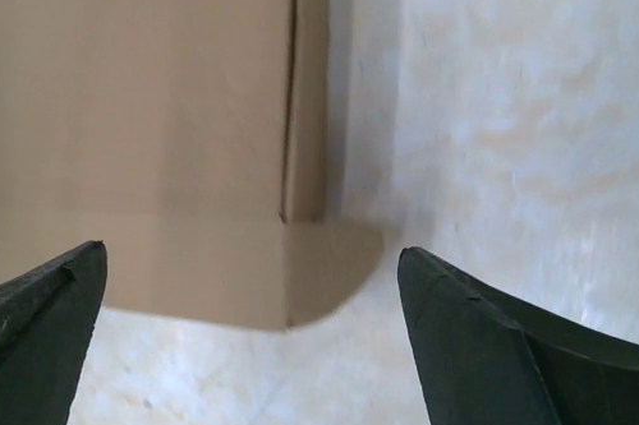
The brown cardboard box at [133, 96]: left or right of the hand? left
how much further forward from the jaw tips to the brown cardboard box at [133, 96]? 5.7in
